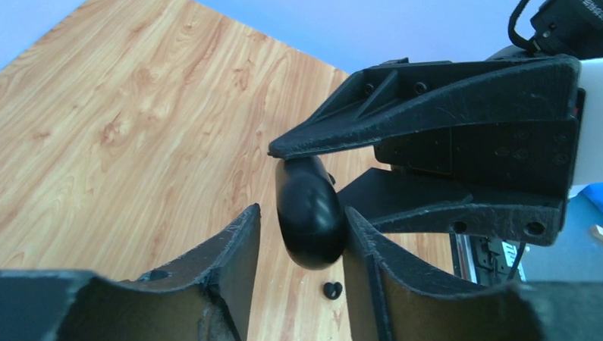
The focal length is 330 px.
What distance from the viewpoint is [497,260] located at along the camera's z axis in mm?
576

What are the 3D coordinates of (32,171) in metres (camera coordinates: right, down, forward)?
(-0.302, 0.001, 0.366)

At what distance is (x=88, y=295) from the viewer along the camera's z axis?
0.03 meters

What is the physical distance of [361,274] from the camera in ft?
0.32

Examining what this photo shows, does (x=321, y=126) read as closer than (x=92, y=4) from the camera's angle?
Yes

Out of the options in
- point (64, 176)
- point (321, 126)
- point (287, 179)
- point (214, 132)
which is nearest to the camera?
point (287, 179)

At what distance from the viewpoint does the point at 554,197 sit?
14.8 centimetres

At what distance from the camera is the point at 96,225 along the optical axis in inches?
14.28

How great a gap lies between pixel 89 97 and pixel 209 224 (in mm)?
242

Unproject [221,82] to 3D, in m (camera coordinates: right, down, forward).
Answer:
(-0.136, -0.148, 0.555)

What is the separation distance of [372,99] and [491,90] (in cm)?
5.1

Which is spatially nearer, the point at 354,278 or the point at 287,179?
the point at 354,278

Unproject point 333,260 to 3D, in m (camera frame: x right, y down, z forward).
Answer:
(0.012, 0.035, 0.126)

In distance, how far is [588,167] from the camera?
14.7 centimetres

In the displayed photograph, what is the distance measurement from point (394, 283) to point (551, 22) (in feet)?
0.65

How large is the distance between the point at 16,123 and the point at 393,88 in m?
0.44

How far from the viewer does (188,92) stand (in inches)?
20.24

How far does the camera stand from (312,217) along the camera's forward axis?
0.12 meters

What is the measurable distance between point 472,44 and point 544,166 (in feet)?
2.11

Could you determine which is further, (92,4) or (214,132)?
(92,4)

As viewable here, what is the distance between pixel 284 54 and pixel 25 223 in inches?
19.98

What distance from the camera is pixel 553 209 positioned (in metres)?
0.14

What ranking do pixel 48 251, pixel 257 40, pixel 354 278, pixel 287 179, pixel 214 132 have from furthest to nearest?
pixel 257 40, pixel 214 132, pixel 48 251, pixel 287 179, pixel 354 278
